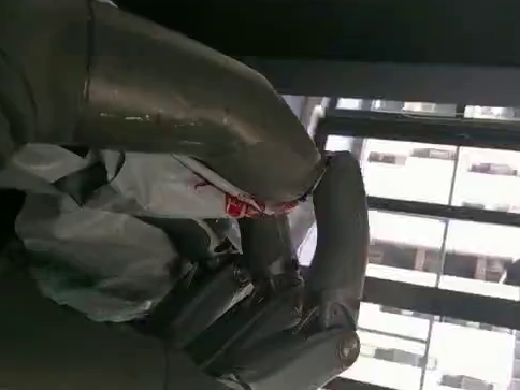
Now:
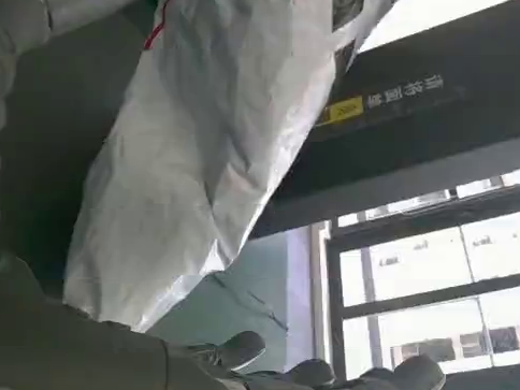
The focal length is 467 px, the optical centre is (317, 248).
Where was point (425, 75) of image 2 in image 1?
out of view
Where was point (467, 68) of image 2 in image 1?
out of view
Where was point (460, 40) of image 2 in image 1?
out of view
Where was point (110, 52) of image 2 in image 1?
out of view
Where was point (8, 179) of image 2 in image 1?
out of view
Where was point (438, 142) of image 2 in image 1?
[311, 42]
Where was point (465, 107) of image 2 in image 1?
[356, 11]
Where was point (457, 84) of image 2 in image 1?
out of view
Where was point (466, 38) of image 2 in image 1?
out of view
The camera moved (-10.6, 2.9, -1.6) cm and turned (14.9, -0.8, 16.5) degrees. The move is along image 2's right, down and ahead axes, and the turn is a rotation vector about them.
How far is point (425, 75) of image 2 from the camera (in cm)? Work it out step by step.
In image 1: out of view, so can't triangulate
Depth by eye ≈ 35.3 cm
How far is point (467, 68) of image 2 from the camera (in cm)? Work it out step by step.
In image 1: out of view, so can't triangulate
Depth by eye ≈ 34.1 cm
